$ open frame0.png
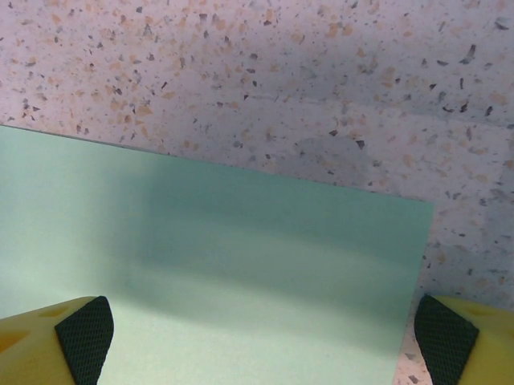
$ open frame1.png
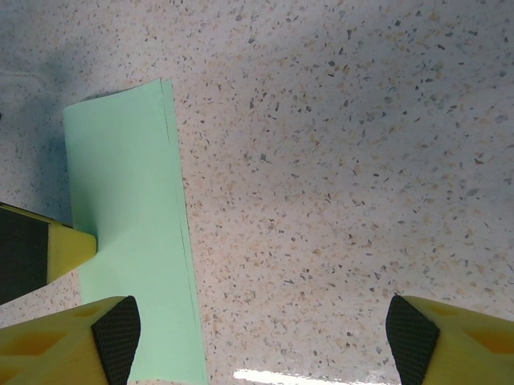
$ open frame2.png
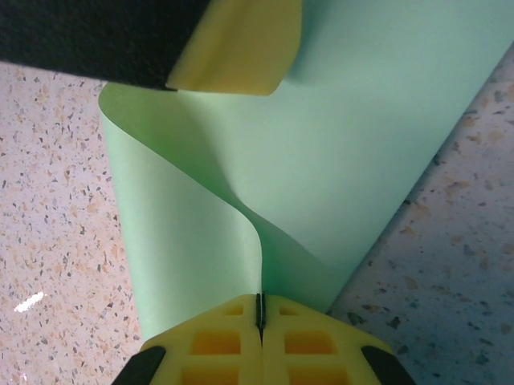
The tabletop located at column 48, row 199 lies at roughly five inches from the camera.
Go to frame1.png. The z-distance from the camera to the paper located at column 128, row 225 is nine inches.
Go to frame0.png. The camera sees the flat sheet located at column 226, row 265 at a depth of four inches.
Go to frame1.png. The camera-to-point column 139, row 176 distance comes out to nine inches.
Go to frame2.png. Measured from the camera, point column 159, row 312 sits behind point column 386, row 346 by two inches.
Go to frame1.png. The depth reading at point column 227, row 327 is seven inches.
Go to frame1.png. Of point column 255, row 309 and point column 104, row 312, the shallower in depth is point column 104, row 312.
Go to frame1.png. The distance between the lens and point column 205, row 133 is eight inches.
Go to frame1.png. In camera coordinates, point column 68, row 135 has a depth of ten inches.
